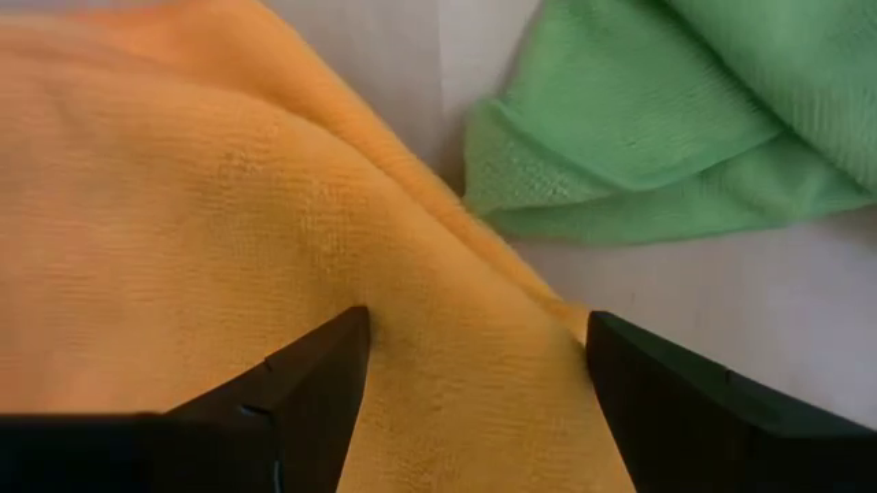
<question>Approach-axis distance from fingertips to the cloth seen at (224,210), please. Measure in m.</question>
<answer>0.010 meters.</answer>
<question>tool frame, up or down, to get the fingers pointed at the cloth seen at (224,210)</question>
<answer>Up.</answer>
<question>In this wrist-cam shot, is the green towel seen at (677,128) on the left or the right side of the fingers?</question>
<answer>Right.</answer>
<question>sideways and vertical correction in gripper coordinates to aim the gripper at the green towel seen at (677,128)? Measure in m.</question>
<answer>0.050 meters to the right, then 0.045 meters up.</answer>
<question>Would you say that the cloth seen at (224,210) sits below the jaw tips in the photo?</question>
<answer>No.</answer>
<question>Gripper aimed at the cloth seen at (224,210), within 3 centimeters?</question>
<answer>No.</answer>
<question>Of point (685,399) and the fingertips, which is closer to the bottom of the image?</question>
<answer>Point (685,399).</answer>
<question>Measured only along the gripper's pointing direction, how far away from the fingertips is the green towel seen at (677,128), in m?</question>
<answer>0.021 meters.</answer>
